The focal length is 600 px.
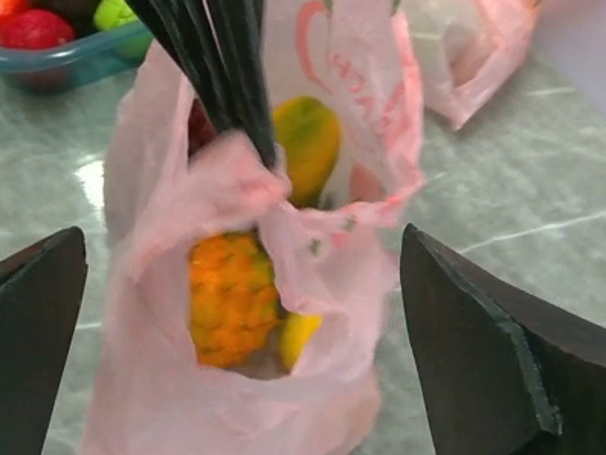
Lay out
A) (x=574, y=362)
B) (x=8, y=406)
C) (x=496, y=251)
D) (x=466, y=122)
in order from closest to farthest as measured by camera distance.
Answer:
(x=574, y=362) < (x=8, y=406) < (x=496, y=251) < (x=466, y=122)

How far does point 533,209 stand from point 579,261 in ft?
0.20

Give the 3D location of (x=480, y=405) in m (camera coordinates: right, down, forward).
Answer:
(0.028, 0.028, 0.101)

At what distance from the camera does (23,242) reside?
467 mm

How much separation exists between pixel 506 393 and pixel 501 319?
1.0 cm

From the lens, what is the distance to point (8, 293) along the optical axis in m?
0.10

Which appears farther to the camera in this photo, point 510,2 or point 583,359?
point 510,2

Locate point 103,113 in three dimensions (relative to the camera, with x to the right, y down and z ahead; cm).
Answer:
(-18.3, -10.4, 53.2)

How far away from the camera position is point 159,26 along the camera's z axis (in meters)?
0.13

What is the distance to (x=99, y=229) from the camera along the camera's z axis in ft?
1.59

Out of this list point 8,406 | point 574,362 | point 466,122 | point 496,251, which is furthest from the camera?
point 466,122

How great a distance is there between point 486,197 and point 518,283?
0.09 m

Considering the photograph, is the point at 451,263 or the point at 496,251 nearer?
the point at 451,263

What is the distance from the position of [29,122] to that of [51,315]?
1.461 ft

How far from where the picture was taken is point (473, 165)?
1.949ft

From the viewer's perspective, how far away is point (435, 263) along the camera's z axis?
0.12 m

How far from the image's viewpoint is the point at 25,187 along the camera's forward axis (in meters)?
0.49

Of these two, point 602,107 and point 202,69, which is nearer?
point 202,69

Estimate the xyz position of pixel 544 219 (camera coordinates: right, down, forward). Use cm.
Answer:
(22.7, -0.9, 58.3)

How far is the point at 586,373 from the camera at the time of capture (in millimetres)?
70

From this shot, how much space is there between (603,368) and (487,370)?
0.03 meters

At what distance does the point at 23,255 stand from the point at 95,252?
371mm

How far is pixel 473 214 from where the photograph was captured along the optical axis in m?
0.57
